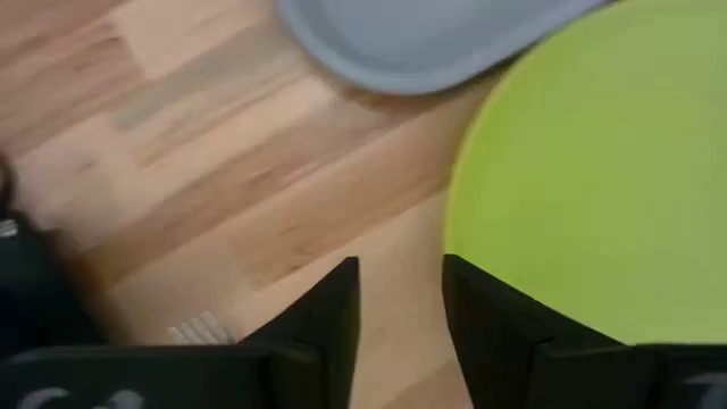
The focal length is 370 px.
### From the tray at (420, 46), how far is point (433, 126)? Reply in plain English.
They're about 4.7 cm apart.

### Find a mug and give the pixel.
The camera can't see the mug from here.

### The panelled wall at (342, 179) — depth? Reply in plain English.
I don't see any panelled wall in this image.

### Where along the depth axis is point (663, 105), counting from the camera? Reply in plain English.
Somewhere near 21.3 cm.

